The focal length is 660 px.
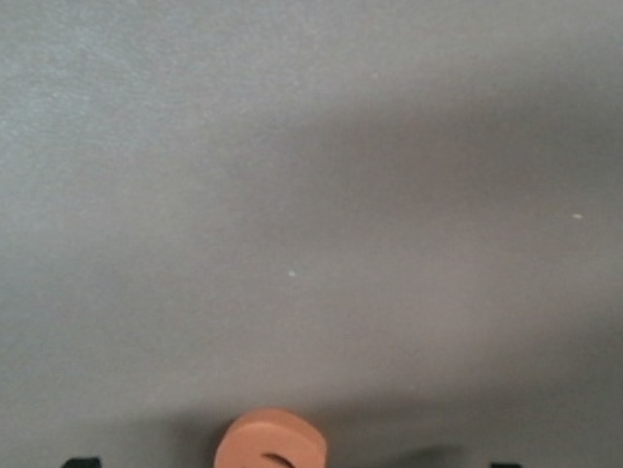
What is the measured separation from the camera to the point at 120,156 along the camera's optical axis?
6.19 inches

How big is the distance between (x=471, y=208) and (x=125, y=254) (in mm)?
83

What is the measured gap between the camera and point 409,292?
0.508 ft

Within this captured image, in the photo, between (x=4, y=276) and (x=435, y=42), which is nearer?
(x=435, y=42)

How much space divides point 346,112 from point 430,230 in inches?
1.30

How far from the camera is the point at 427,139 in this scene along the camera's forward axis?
147 millimetres

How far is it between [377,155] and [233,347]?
2.29 inches

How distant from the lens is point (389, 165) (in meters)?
0.150

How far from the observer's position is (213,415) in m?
0.167

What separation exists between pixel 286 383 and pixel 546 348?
63mm

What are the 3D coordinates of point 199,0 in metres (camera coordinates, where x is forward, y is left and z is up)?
(0.148, 0.025, 0.052)

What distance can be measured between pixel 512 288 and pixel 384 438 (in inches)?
1.91

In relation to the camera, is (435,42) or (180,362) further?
(180,362)

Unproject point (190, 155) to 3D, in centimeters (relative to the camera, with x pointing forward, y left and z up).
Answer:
(15.5, 2.8, 1.8)

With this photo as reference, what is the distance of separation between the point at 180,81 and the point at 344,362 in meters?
0.076

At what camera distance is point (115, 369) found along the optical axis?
16.8 cm

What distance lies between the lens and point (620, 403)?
0.153 m

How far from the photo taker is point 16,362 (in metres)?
0.171

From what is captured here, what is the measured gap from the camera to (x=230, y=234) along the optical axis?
0.157 metres

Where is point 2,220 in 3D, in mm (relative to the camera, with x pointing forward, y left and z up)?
(164, 75, 3)
